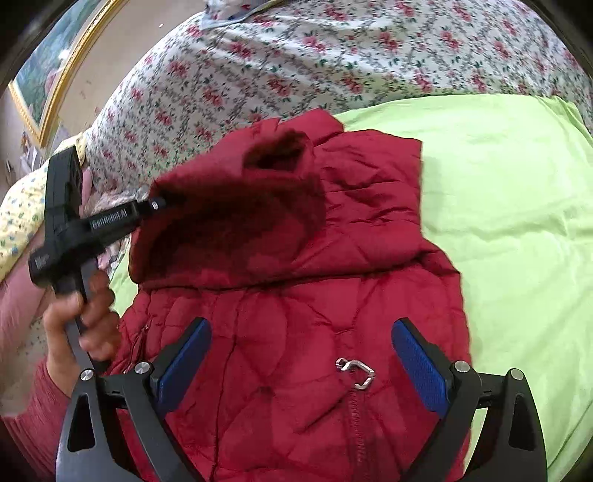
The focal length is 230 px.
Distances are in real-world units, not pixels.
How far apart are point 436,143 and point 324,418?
369mm

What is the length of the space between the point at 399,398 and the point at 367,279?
105mm

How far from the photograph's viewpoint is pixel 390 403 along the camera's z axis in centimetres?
11.6

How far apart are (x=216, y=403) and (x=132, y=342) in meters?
0.20

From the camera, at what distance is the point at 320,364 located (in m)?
0.16

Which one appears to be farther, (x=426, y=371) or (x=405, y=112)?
(x=405, y=112)

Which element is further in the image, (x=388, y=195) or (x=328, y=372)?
(x=388, y=195)

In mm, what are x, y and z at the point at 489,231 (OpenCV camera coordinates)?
(197, -22, 177)

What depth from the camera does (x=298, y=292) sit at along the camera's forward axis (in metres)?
0.22

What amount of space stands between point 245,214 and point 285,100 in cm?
32.4

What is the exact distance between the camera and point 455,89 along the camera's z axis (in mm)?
297

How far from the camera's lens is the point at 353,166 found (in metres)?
0.23

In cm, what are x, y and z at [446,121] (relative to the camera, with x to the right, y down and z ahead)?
(25.1, -22.6, 28.4)

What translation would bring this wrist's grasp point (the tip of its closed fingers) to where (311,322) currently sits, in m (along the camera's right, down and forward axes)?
(0.009, 0.023, 0.062)

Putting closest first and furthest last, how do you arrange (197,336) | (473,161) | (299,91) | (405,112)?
(197,336) < (473,161) < (405,112) < (299,91)

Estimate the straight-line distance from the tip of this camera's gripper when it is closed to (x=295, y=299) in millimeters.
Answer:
87

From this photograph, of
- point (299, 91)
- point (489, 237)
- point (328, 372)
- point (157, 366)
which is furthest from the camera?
point (299, 91)

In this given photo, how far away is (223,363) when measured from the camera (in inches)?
7.98

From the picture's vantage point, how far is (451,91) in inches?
11.94

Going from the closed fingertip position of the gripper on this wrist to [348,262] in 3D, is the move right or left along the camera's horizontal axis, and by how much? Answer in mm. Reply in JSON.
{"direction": "right", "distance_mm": 40}

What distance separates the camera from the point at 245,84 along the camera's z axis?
363mm

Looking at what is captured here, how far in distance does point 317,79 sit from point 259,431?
20.99 inches

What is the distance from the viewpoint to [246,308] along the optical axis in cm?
23.2

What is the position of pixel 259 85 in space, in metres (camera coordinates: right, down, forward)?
(-0.083, -0.341, 0.366)

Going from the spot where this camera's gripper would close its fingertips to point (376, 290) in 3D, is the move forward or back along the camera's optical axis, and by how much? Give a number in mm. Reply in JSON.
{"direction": "forward", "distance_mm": 52}

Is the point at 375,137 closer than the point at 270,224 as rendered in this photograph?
No

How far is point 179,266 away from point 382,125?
39.9cm
